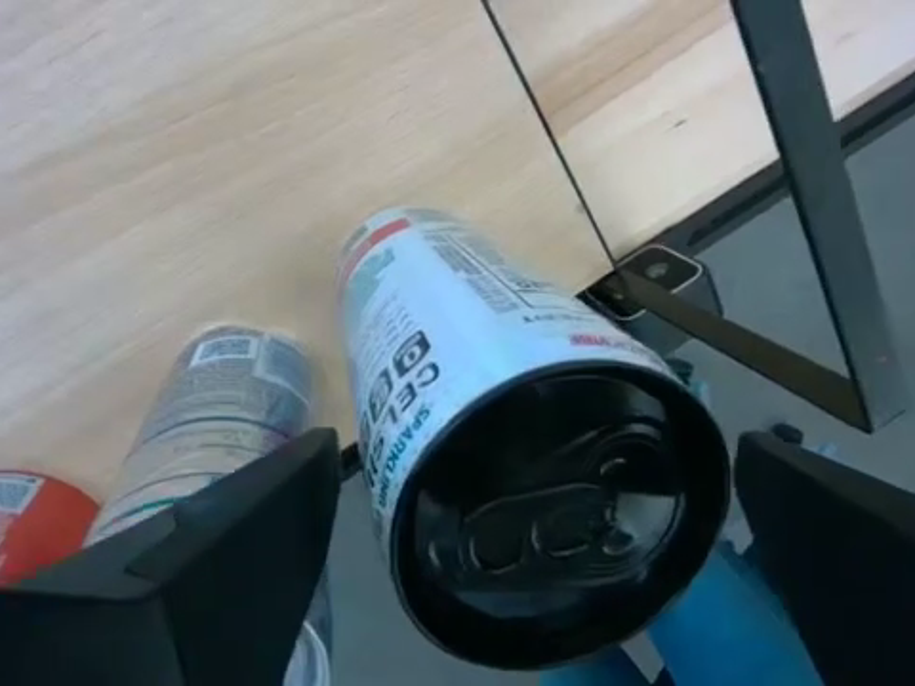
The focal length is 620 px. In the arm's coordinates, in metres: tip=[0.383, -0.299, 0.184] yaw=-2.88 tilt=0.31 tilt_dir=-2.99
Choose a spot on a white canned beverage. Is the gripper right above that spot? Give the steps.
White canned beverage: pixel (544, 456)
Spot straight below the gripper: (540, 457)
Error right in the picture ≈ 0.000 m
Error up in the picture ≈ 0.002 m
Picture right, in the arm's axes = (cos(yaw), sin(yaw)) = (cos(-2.88), sin(-2.88)) = (-0.966, -0.259)
Picture up, in the arm's axes = (-sin(yaw), cos(yaw)) = (0.259, -0.966)
Move = error right × picture right + error up × picture up = 0.000 × (-0.966, -0.259) + 0.002 × (0.259, -0.966) = (0.001, -0.002) m
New position = tip + move = (0.383, -0.299) + (0.001, -0.002) = (0.384, -0.301) m
Distance to move = √(0.001² + (-0.002)²) = 0.002 m
Lined up (within 0.02 m)? 0.002 < 0.02, so yes
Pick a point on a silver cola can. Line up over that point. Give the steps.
Silver cola can: pixel (231, 410)
Spot straight below the gripper: (540, 457)
Error right in the picture ≈ -0.059 m
Error up in the picture ≈ -0.017 m (measured in the arm's xy plane; from this camera angle, the point appears above the landing spot)
Picture right, in the arm's axes = (cos(yaw), sin(yaw)) = (cos(-2.88), sin(-2.88)) = (-0.966, -0.259)
Picture up, in the arm's axes = (-sin(yaw), cos(yaw)) = (0.259, -0.966)
Move = error right × picture right + error up × picture up = -0.059 × (-0.966, -0.259) + (-0.017) × (0.259, -0.966) = (0.053, 0.032) m
New position = tip + move = (0.383, -0.299) + (0.053, 0.032) = (0.436, -0.267) m
Distance to move = √(0.053² + 0.032²) = 0.062 m
Lined up before the move (within 0.02 m)? 0.062 ≥ 0.02, so no
